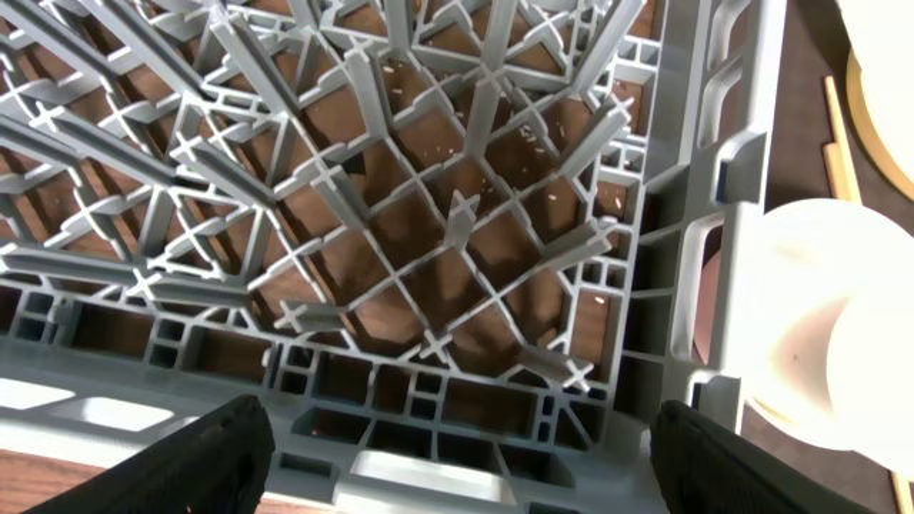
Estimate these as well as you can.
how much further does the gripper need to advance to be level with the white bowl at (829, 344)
around 0.077 m

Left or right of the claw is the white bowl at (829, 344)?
right

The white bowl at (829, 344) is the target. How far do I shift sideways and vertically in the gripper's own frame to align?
0.146 m to the right and 0.038 m down

